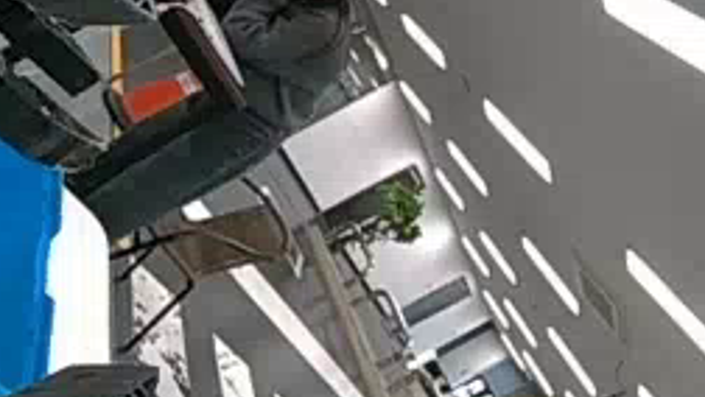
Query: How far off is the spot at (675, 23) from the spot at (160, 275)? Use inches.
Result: 107.7 in
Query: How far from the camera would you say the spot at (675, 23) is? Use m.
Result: 2.642 m
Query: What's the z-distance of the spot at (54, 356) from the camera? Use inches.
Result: 24.1 in
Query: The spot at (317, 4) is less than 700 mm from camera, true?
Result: Nope
